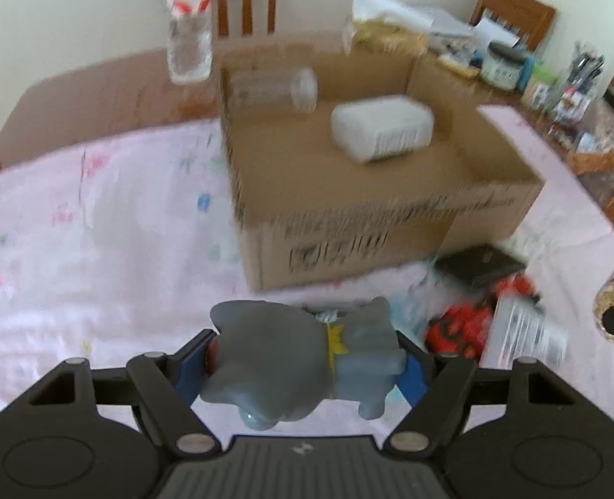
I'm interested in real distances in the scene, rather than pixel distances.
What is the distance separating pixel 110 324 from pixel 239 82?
259 mm

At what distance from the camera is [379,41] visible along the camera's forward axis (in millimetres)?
502

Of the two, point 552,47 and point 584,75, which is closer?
point 584,75

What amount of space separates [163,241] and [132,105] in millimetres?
261

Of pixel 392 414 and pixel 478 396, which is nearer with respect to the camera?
pixel 478 396

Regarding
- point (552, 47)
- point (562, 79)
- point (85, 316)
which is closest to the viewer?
point (85, 316)

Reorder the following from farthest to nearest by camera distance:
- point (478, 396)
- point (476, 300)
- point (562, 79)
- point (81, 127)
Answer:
point (562, 79) → point (81, 127) → point (476, 300) → point (478, 396)

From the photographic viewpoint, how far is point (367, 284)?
0.277 m

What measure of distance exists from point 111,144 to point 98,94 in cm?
17.1

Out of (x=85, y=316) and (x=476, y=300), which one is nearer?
(x=85, y=316)

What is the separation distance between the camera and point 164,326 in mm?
241

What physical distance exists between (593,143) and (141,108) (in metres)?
0.622

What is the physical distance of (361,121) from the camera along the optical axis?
315 mm

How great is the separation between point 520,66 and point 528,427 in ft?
2.105

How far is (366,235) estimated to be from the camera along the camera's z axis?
0.785 feet

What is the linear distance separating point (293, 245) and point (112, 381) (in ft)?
0.501

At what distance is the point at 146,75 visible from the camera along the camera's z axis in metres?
0.480

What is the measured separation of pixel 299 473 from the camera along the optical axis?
0.170 feet

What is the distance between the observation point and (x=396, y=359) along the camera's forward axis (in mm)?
117

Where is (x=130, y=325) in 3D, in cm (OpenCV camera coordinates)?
(-12.7, 5.5, 23.7)

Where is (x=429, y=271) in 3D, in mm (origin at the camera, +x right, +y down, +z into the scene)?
(101, 18, 289)

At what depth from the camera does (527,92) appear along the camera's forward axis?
20.00 inches

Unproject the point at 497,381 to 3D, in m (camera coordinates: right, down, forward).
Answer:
(0.053, 0.036, 0.086)
